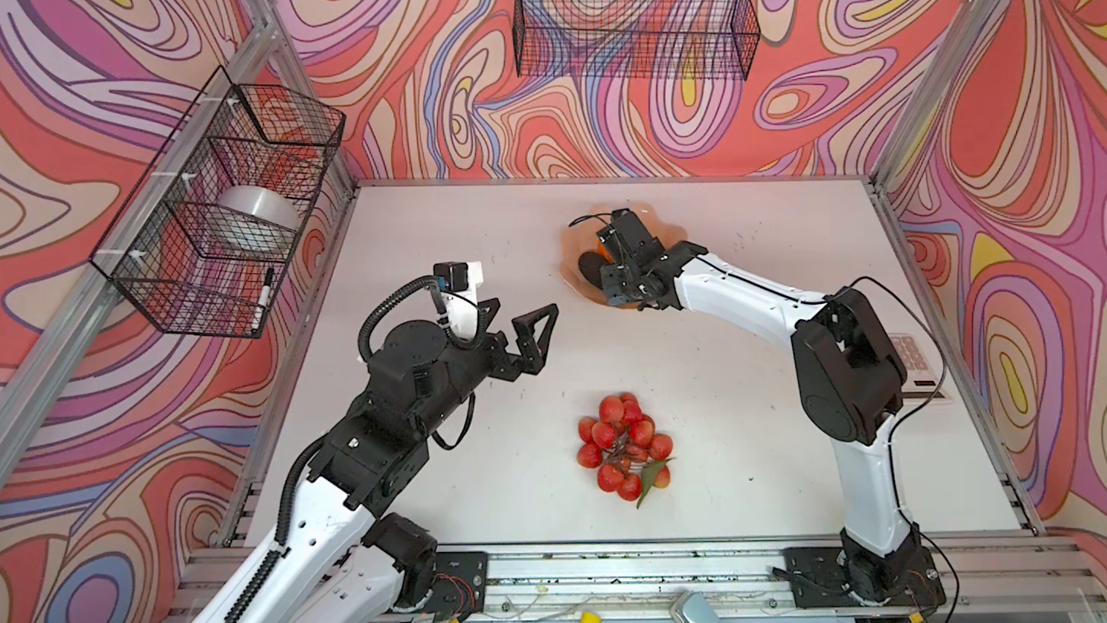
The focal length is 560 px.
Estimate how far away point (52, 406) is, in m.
0.544
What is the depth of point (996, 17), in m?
0.940
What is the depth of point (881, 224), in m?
1.183
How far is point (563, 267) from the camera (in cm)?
103.4
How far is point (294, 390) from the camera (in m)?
0.928
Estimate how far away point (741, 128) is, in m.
1.186
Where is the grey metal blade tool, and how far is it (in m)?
(693, 611), 0.683 m
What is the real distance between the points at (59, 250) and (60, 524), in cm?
29.0
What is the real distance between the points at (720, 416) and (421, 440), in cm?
53.7
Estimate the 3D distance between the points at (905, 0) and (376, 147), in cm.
106.5
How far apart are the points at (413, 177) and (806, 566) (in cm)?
104.3
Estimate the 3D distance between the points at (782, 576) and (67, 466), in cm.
85.5
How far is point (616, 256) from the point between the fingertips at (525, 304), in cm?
14.9
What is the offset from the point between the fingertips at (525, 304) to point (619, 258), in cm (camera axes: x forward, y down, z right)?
6.5, -5.6, 12.4
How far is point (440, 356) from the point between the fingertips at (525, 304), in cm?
19.9
